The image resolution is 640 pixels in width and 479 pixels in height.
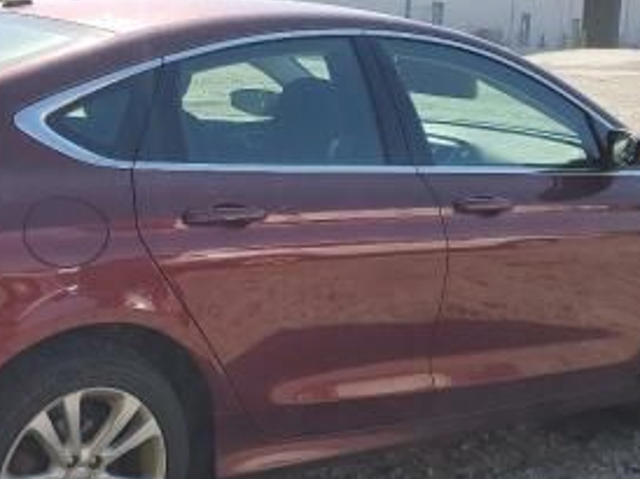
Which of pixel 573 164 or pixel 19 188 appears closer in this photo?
pixel 19 188

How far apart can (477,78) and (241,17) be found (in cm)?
99

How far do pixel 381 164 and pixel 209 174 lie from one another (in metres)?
0.69

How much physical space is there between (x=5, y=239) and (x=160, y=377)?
614mm

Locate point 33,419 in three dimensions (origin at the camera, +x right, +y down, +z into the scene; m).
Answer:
(-0.72, 0.45, 3.20)

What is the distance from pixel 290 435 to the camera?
12.6ft

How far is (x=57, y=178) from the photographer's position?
3287 mm

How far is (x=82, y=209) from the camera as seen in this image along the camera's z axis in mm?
3294

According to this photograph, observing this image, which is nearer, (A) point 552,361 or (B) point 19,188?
(B) point 19,188

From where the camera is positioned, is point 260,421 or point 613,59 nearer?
point 260,421

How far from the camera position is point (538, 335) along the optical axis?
15.0ft

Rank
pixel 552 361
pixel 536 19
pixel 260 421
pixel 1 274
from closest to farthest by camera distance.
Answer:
pixel 1 274, pixel 260 421, pixel 552 361, pixel 536 19

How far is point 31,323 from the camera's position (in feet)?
10.3

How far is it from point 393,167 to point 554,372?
105cm

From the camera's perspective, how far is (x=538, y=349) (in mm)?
4572

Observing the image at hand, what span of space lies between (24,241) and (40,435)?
503 mm

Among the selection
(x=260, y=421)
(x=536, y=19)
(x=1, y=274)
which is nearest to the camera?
(x=1, y=274)

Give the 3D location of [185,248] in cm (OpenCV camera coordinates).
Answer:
(-36, 2, 347)

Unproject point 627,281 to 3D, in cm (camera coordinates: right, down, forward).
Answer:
(109, 16, 486)

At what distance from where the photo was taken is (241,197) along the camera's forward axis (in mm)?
3646

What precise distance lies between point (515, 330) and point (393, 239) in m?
0.70

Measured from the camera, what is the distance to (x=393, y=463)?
4748 mm

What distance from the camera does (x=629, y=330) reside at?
4.92 metres
